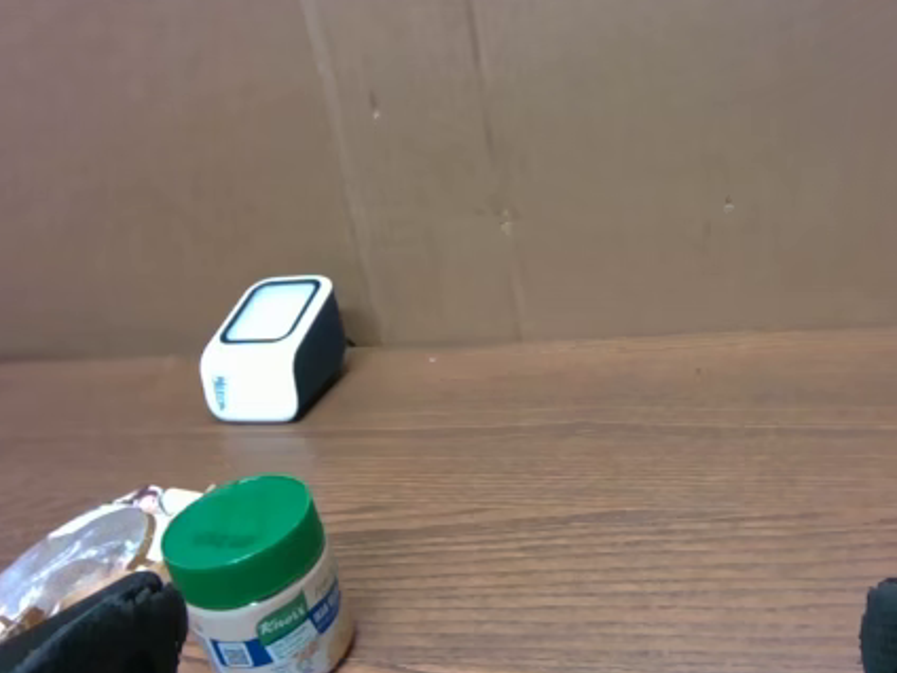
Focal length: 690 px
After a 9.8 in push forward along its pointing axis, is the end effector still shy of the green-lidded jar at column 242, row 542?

No.

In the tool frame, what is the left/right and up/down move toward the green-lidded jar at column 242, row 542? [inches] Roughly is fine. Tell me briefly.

Shift 5 in left and 5 in down.

